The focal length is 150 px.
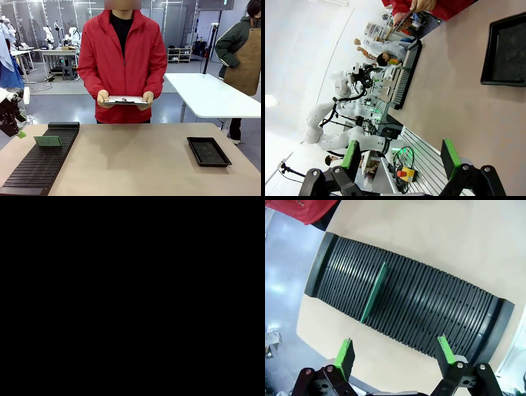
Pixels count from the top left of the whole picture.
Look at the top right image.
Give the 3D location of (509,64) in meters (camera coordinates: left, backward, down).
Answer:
(-0.261, -0.256, -0.086)

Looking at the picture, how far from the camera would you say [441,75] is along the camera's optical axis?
57.6 centimetres

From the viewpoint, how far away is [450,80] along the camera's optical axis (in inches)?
19.87

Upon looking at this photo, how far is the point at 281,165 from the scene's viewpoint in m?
0.47

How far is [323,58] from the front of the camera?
14.418ft

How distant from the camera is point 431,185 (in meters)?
0.61

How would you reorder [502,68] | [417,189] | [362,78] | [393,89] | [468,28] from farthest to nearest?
[393,89] > [362,78] > [417,189] > [468,28] > [502,68]

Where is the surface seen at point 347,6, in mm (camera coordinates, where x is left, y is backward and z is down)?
(1745, -4264, -3373)

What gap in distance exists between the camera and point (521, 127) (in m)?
0.20

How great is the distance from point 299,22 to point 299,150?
4.38m

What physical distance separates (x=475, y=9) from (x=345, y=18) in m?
5.11

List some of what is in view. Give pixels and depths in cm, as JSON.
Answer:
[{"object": "tray", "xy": [505, 51], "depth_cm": 27.3}]

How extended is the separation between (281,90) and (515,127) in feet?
19.25

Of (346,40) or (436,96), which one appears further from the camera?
(346,40)

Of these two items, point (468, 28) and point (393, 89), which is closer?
point (468, 28)

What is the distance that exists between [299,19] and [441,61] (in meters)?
5.73

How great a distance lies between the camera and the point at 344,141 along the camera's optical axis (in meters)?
0.94

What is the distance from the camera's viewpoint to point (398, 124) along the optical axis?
2.21 m
